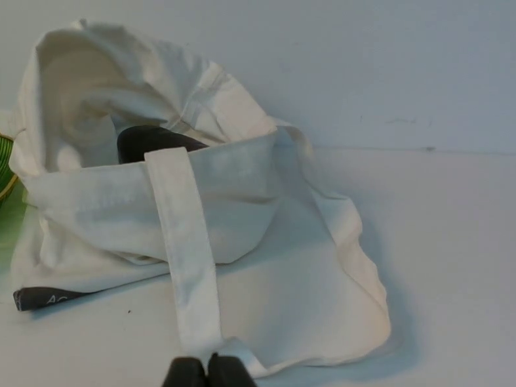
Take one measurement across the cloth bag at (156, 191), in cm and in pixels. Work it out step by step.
Actual span ≈ 24.4 cm
Edges: (12, 151), (361, 250)
Span in the image = √((361 − 12)² + (250 − 151)²) = 363 px
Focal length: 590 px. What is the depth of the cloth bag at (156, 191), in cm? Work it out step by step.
Depth = focal length × actual span ÷ span in the image = 590 × 24.4 ÷ 363 = 39.7 cm
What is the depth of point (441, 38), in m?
0.494
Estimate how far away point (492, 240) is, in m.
0.433
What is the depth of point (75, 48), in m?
0.451
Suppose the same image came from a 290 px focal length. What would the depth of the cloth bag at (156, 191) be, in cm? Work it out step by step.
Depth = focal length × actual span ÷ span in the image = 290 × 24.4 ÷ 363 = 19.5 cm
